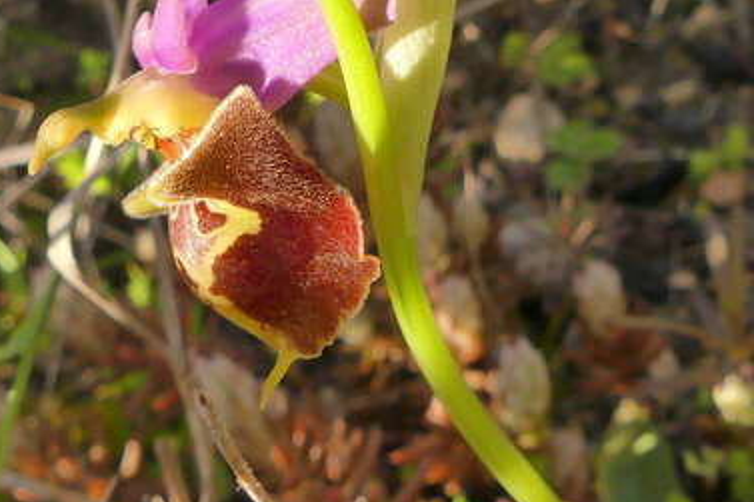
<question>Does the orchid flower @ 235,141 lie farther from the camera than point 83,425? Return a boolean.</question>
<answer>False</answer>
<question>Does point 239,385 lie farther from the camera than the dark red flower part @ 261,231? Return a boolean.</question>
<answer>True</answer>
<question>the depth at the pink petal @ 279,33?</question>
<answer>Seen from the camera, the pink petal @ 279,33 lies at a depth of 84 millimeters.</answer>
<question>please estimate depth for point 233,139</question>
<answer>Point 233,139 appears at a camera distance of 82 millimeters.</answer>
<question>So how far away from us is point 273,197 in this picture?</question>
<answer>The depth of point 273,197 is 83 millimeters.</answer>
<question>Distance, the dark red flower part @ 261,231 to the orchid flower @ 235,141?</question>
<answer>Straight-line distance, the dark red flower part @ 261,231 to the orchid flower @ 235,141: 5 millimeters.</answer>
